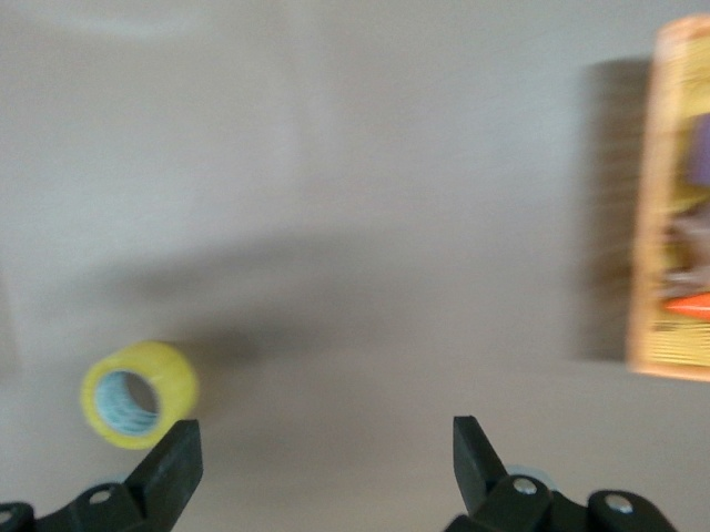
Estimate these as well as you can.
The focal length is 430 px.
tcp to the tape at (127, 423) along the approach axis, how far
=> Approximately 0.292 meters
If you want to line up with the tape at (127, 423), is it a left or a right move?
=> Left
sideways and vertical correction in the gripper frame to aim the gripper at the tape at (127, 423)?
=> 0.240 meters to the left; 0.147 meters down
